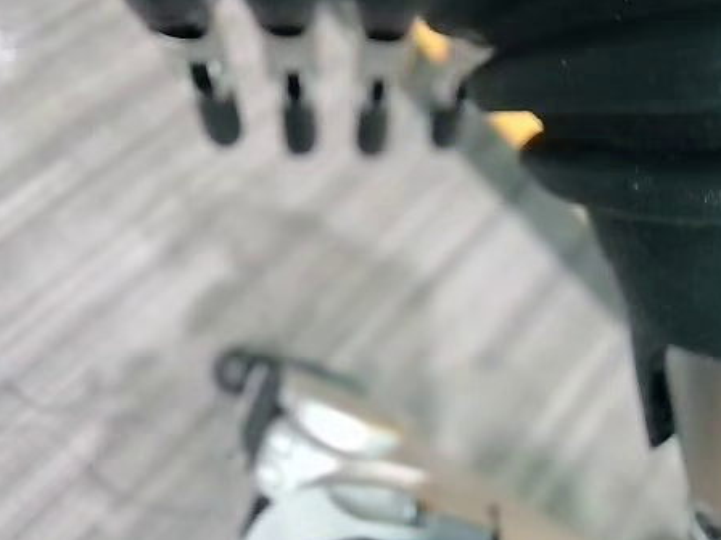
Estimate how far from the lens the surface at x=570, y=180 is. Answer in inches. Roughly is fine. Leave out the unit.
3
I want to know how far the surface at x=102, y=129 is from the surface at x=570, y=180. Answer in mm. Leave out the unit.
573
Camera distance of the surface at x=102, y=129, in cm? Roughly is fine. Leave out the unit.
52
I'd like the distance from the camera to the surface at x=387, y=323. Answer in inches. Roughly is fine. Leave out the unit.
23
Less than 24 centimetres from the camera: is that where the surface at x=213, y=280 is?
Nope.
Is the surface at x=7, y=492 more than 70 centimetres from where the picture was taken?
Nope.
